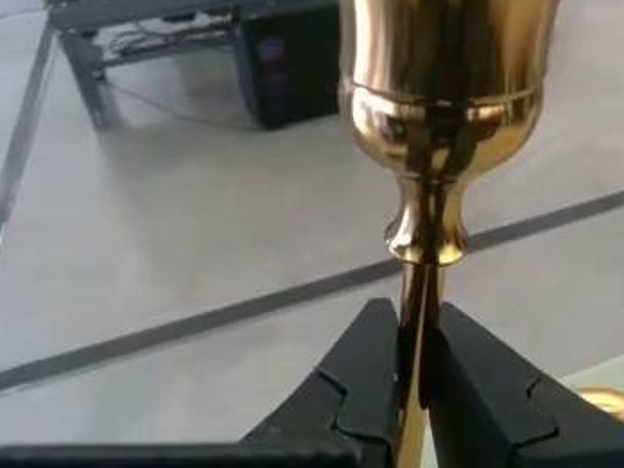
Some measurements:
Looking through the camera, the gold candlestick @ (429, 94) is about 2.9 inches away.
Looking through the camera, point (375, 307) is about 4.0 inches away.
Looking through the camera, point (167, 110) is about 107.9 inches away.
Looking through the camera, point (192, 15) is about 103.9 inches away.
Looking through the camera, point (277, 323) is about 64.8 inches away.
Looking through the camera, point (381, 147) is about 3.2 inches away.
